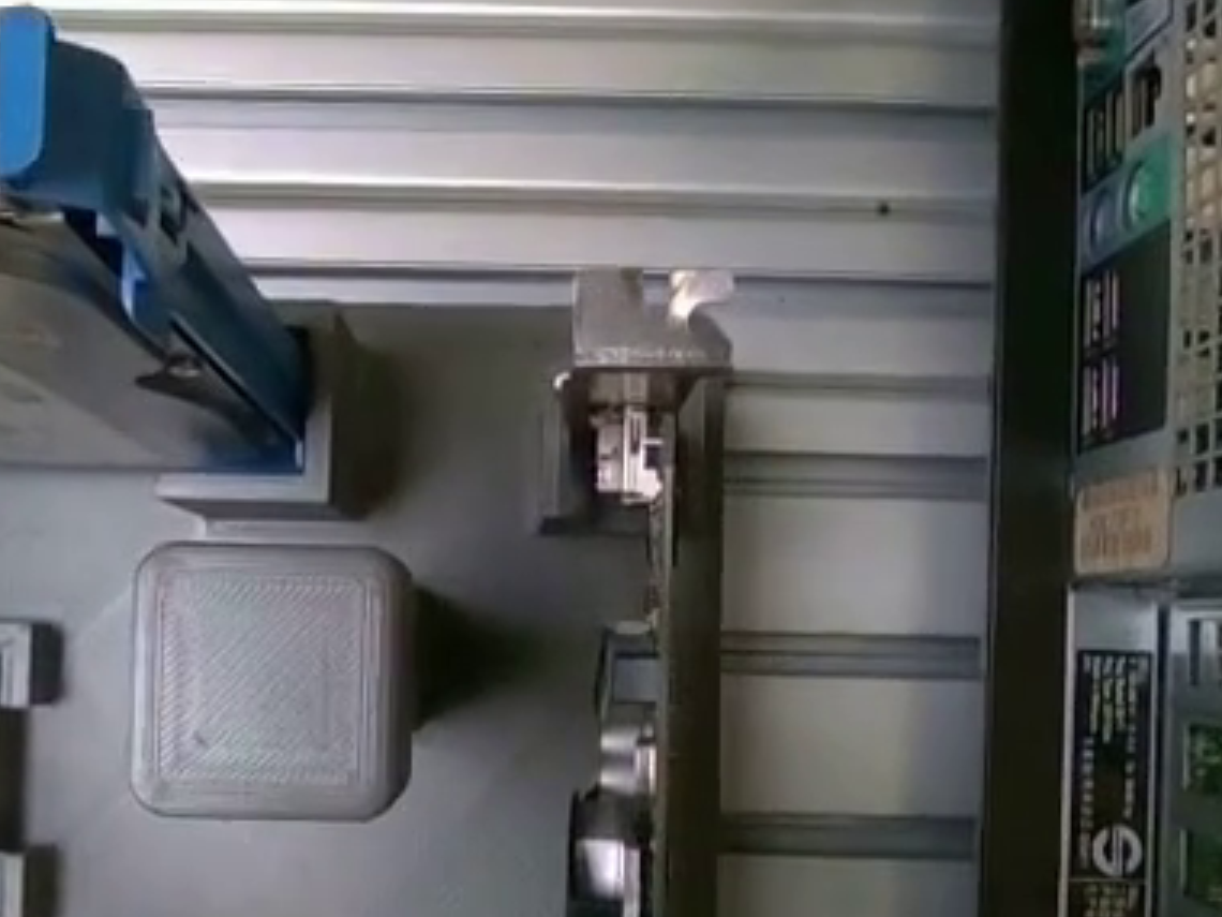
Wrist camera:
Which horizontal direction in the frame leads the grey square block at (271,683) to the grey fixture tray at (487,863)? Right
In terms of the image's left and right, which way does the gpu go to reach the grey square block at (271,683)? Left
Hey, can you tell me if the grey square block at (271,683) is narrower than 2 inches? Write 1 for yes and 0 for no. 1
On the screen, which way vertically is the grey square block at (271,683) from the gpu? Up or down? Up
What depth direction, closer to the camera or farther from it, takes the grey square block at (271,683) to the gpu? Farther
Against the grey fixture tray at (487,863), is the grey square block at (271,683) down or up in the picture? Up
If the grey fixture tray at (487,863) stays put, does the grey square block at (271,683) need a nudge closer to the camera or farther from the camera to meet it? Farther
